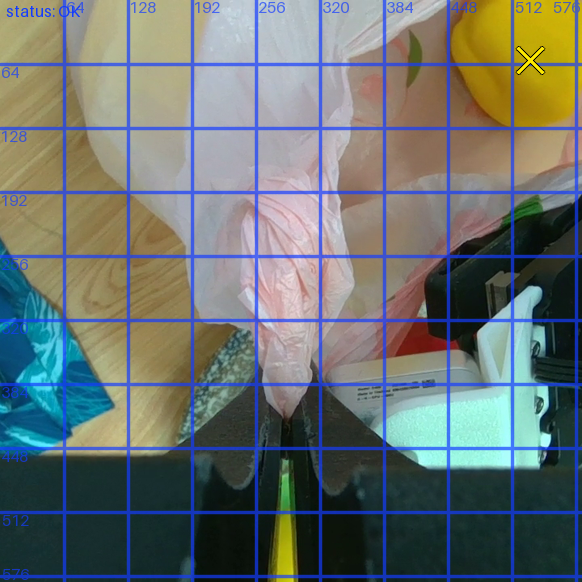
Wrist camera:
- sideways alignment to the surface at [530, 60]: right 147 mm
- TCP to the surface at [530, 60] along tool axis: 242 mm
